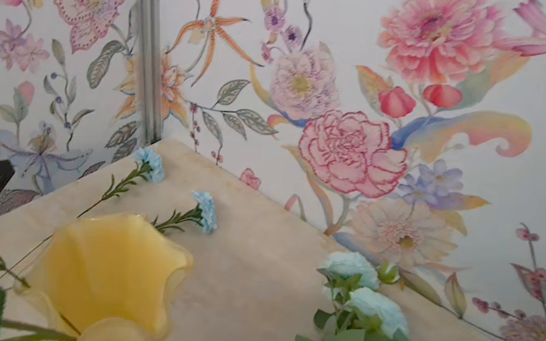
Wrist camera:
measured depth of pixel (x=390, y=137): 0.626 metres.
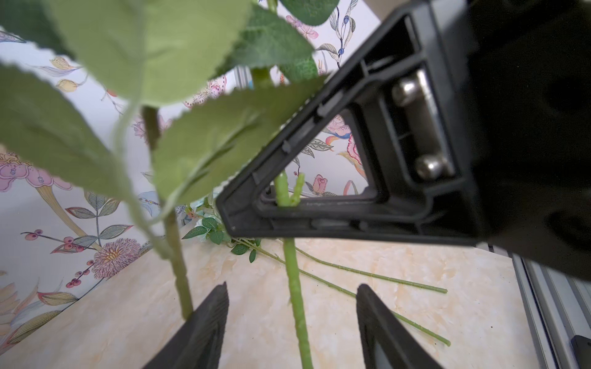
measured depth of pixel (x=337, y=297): 0.368 metres.
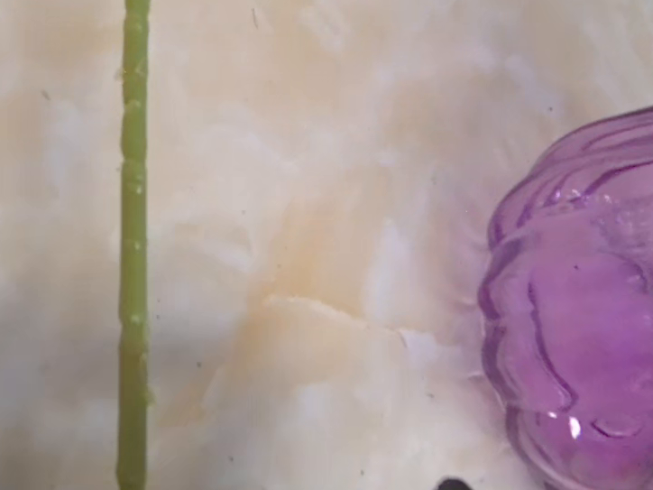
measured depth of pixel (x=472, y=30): 0.193 metres.
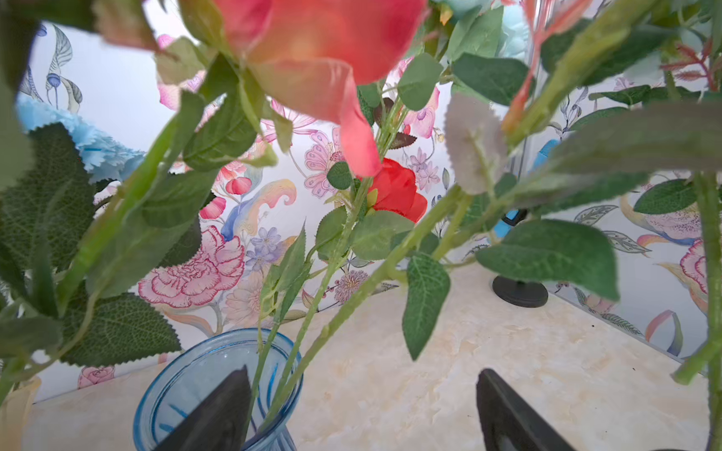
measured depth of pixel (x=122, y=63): 0.361 metres.
